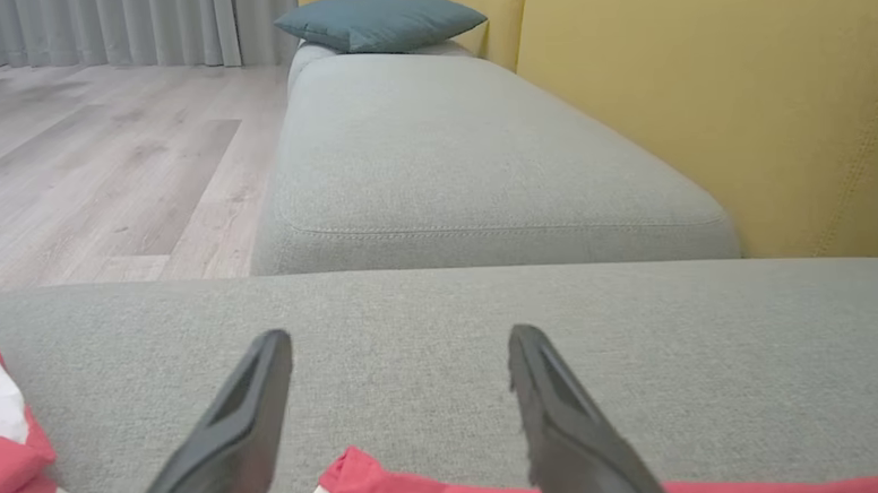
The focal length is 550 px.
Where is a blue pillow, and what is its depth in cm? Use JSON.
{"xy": [389, 19], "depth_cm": 154.2}
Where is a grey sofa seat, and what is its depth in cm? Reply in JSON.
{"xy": [801, 370], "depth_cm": 30.0}
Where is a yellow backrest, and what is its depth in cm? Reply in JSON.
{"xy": [846, 48], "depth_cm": 53.5}
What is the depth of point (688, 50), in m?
0.780
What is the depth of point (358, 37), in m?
1.495
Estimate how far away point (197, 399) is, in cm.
28.1
